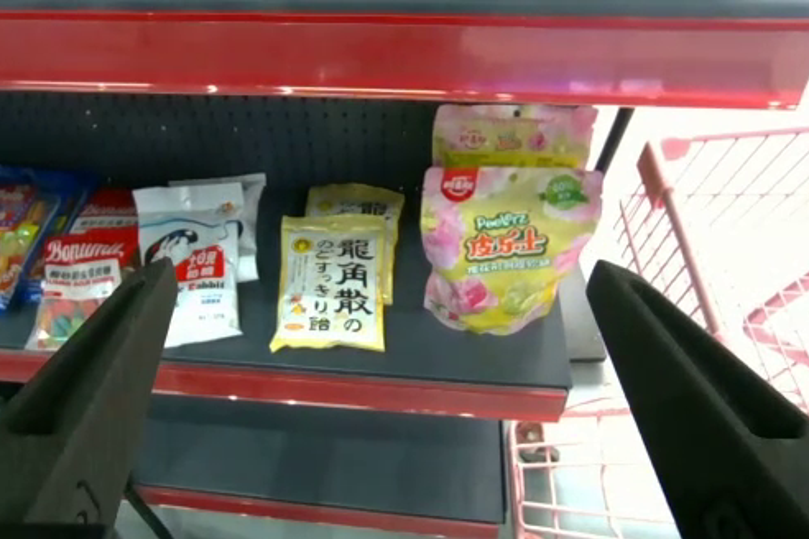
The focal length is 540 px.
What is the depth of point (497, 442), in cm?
96.2
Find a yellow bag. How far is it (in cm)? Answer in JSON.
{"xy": [334, 245], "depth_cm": 68.1}
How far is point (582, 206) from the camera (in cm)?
51.7
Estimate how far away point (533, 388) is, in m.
0.592
